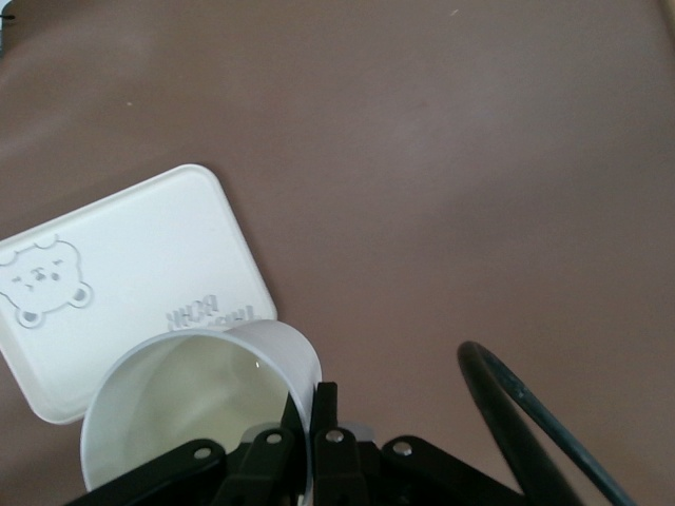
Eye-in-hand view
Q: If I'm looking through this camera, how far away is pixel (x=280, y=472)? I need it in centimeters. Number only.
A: 10
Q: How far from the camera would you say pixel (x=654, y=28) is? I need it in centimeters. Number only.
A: 47
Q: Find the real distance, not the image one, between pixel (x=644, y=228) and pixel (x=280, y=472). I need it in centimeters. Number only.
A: 56
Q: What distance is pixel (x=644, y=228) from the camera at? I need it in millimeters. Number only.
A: 497
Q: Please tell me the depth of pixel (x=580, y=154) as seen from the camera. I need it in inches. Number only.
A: 19
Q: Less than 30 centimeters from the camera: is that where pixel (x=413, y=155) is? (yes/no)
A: no
